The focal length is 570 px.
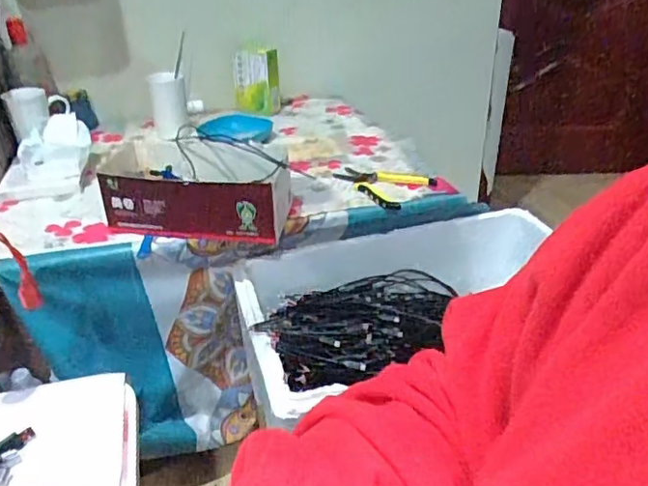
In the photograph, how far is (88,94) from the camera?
3.751 ft

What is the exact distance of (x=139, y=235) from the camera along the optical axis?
2.631 feet

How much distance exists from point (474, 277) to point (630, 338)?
82.2 cm

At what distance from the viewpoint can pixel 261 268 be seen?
89.4 centimetres

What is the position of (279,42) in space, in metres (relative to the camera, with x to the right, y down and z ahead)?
(-0.107, -0.480, 1.391)

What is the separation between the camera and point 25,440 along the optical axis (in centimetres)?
51.3

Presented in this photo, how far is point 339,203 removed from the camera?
0.886 meters

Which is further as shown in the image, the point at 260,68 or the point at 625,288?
the point at 260,68

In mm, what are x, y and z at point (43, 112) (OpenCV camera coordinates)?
(-505, -235, 1029)

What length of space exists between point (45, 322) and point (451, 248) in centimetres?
65.6

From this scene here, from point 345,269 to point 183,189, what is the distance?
1.020 feet

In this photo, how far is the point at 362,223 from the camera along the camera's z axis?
0.899 metres

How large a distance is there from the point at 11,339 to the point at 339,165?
0.640 meters

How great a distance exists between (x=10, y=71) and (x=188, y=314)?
0.590 m

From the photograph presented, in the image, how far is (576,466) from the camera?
231mm

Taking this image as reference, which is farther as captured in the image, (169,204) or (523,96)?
(523,96)

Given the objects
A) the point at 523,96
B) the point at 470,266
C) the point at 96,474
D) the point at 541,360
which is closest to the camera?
the point at 541,360

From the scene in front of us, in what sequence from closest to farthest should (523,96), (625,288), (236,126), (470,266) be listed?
(625,288) < (470,266) < (236,126) < (523,96)

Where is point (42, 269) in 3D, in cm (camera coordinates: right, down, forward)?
(-37.5, 3.5, 75.2)

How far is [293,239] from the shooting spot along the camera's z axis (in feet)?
2.875

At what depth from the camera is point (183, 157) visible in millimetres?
847

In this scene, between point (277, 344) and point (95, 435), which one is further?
point (277, 344)

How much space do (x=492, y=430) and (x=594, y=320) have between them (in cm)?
8.9
